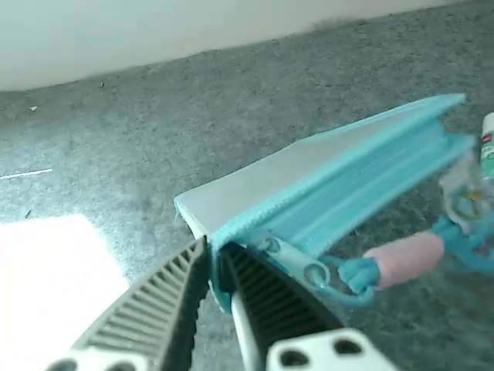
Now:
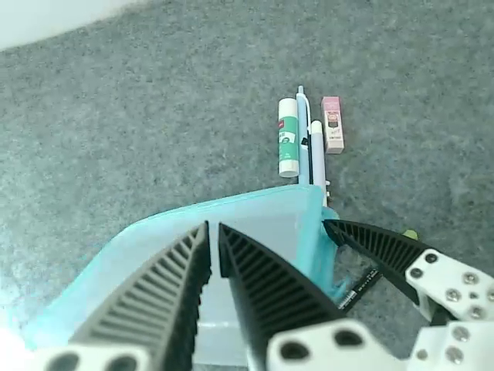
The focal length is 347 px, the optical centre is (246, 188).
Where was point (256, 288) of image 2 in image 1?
on the gripper
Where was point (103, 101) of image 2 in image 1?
[279, 98]
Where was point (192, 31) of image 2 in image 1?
[383, 47]
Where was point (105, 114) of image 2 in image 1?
[277, 108]
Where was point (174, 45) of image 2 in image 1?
[361, 58]
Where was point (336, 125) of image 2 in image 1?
out of view
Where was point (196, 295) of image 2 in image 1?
on the gripper
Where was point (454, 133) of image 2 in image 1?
out of view
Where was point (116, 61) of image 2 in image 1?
[299, 66]
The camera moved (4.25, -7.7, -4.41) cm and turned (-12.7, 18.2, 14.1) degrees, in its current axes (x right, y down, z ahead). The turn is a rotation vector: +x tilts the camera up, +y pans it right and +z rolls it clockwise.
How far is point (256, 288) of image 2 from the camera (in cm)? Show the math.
In image 1: it moves with the camera, so can't triangulate
Estimated depth ≈ 9.3 cm
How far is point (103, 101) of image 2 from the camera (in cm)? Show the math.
In image 1: (279, 98)
Lens distortion: small
With the camera's turn undone = (279, 98) rotated by (12.7, -18.2, -14.1) degrees = (129, 13)
Shift in y = 13 − 101 = -88 px
Pixels from centre = 13 − 188 = -175 px
Depth = (focal length × move down − pixels from centre × move ahead) / shift = (347 × (-7.7) − (-175) × (-4.41)) / (-88) = (-2671.9 − 771.75) / (-88) = -3443.65 / (-88) = 39.1 cm
